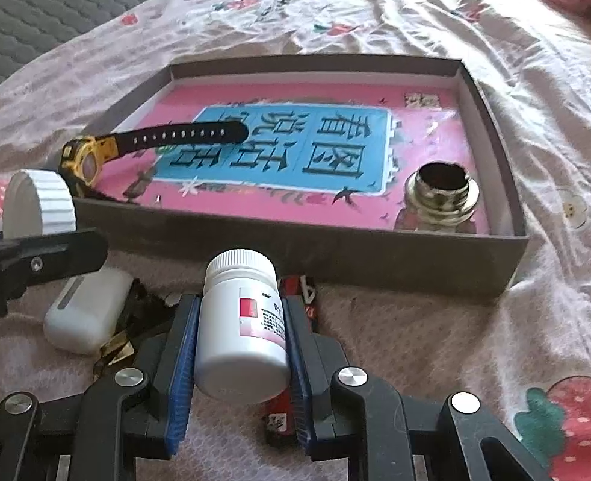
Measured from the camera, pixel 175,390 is 74 millimetres away.
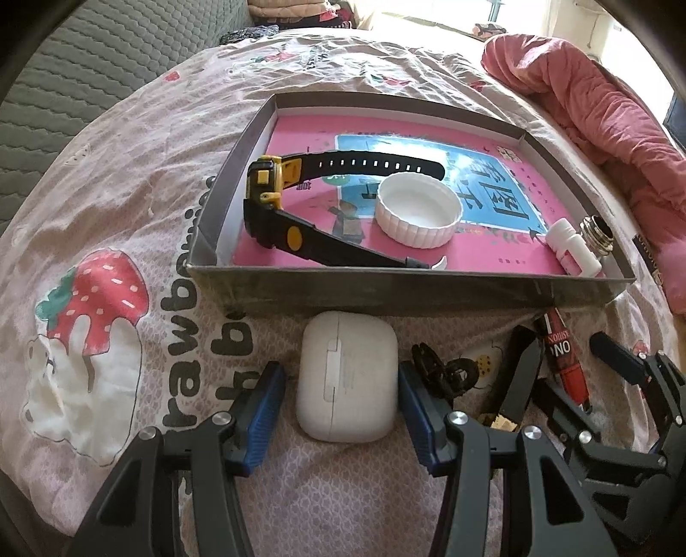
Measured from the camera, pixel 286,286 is 102 millimetres away.
